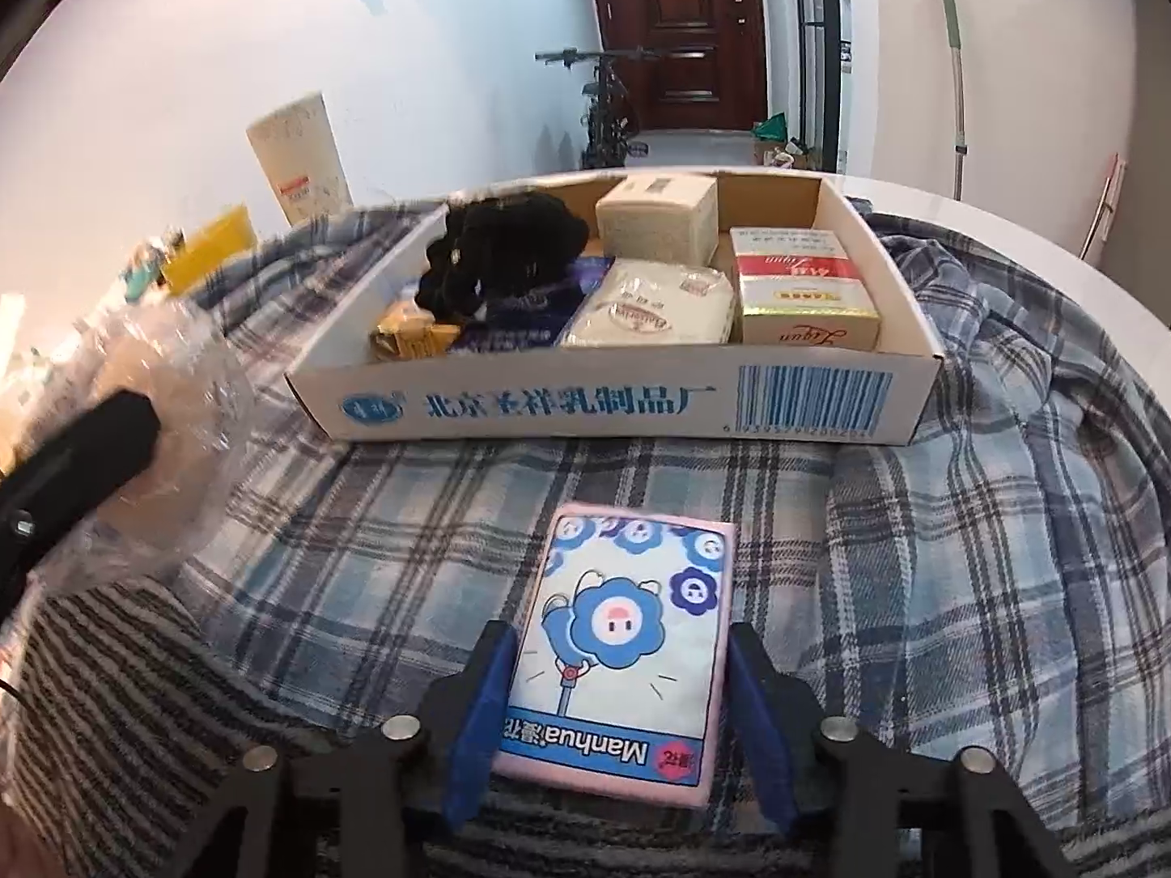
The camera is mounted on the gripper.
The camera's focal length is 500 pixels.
gripper opening for the pink tissue pack: 0.046 meters
